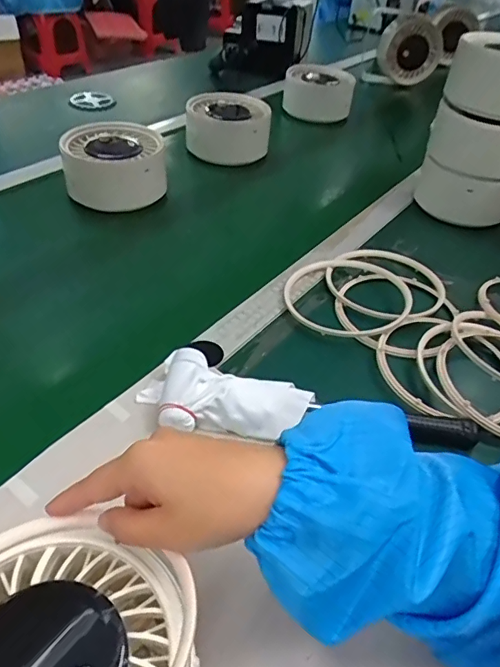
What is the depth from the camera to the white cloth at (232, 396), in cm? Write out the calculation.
Edge pixels: (152, 381), (288, 429)
Physical size parallel to the image plane ~ 12.3 cm
Size in pixels = sqrt((288 - 152)**2 + (429 - 381)**2) = 144 px
Focal length ~ 500 px
Distance = focal length * physical size / size in pixels = 500 * 12.3 / 144 = 42.7 cm
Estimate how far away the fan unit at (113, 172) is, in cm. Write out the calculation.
Edge pixels: (62, 166), (165, 166)
Physical size parallel to the image plane ~ 14.7 cm
Size in pixels = 165 - 62 = 103 px
Distance = focal length * physical size / size in pixels = 500 * 14.7 / 103 = 71.4 cm
